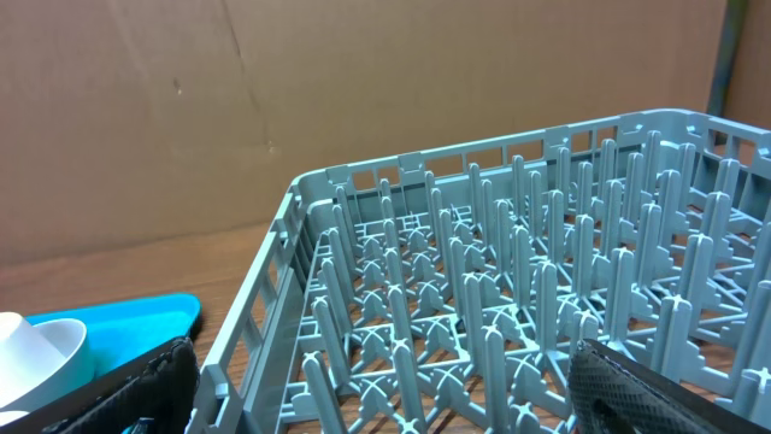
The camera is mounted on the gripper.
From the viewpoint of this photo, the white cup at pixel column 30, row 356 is 33.1 centimetres away.
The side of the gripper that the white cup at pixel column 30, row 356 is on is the left.
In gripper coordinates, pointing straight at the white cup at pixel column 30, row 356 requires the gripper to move down.
